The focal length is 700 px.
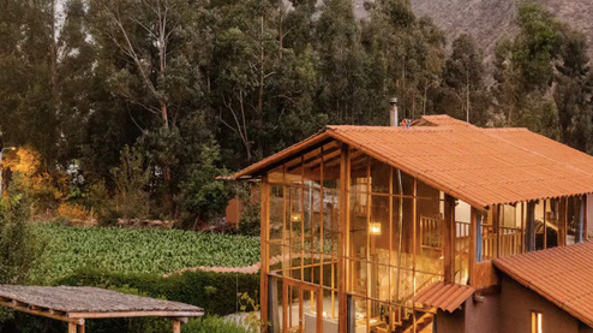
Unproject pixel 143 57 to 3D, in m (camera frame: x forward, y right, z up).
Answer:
(47.18, -10.01, 7.19)

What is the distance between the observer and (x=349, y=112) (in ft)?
169

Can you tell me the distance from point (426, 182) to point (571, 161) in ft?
37.9

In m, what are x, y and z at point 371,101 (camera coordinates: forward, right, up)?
(51.97, 5.61, 4.84)

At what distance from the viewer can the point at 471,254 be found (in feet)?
49.1

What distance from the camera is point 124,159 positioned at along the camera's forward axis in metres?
44.9

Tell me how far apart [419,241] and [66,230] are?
2786cm

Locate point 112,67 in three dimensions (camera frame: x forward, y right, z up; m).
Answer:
(45.49, -11.58, 6.22)

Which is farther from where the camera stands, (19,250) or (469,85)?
(469,85)

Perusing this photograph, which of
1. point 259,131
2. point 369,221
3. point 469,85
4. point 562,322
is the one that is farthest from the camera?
point 469,85

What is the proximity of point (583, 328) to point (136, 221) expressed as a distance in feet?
107

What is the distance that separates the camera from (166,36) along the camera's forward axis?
153ft

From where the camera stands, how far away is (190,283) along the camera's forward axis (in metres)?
21.7

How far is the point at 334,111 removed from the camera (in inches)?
2022

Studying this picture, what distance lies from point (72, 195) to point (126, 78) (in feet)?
32.1

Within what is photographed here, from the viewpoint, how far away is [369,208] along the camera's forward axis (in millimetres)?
17369

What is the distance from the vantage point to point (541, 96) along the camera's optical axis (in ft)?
166

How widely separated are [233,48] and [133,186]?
34.9 ft

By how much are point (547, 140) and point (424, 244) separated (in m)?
14.0

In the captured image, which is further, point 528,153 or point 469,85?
point 469,85

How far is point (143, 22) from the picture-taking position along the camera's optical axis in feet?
152

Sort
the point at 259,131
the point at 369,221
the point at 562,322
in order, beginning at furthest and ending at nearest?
the point at 259,131 → the point at 369,221 → the point at 562,322
